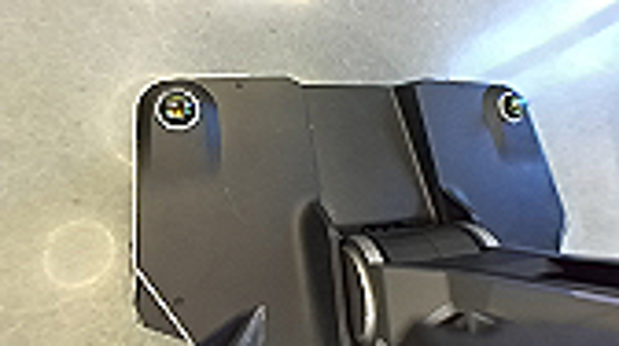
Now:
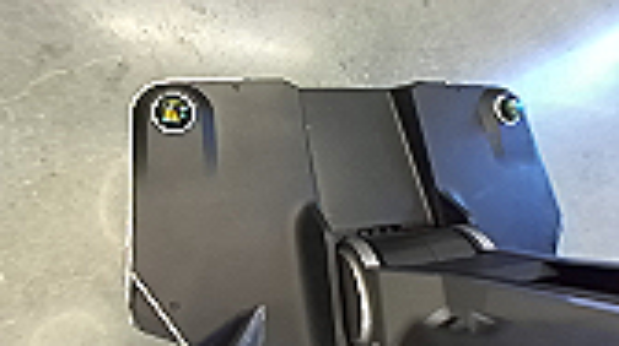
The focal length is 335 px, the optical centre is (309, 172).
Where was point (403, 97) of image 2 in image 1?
[407, 95]
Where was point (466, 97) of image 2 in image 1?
[469, 95]
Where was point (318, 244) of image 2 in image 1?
[322, 241]
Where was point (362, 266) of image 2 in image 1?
[366, 263]
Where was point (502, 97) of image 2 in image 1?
[506, 94]
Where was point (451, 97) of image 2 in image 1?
[454, 95]
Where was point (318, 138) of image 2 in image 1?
[322, 134]
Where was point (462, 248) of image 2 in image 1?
[466, 245]
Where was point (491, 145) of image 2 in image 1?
[495, 143]
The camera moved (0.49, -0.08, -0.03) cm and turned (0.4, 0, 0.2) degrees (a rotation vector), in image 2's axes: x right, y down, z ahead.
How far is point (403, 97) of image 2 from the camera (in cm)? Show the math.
In image 1: (407, 95)
Lens distortion: small
With the camera's turn undone = (407, 95) rotated by (-0.4, 0, -0.2) degrees = (407, 97)
Disparity in x = 407 − 403 = 4 px, too small to triangulate
Depth ≈ 56.3 cm
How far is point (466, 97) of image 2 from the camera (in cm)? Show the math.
In image 1: (469, 95)
Lens distortion: small
With the camera's turn undone = (469, 95) rotated by (-0.4, 0, -0.2) degrees = (468, 97)
Disparity in x = 468 − 466 = 2 px, too small to triangulate
Depth ≈ 57.4 cm
